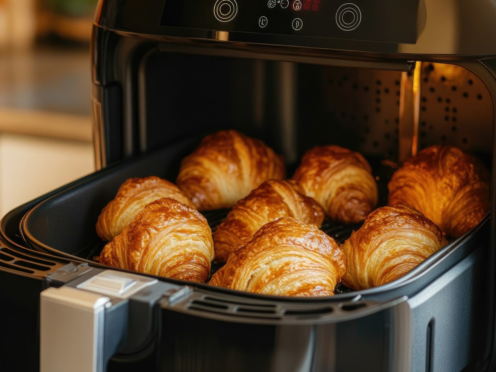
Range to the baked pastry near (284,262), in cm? approximately 67.9 centimetres
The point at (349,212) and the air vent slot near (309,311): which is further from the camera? the point at (349,212)
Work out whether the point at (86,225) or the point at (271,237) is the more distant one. the point at (86,225)
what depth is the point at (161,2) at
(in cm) approximately 79.7 centimetres
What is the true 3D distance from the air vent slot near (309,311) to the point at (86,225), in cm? approximately 30.9 centimetres
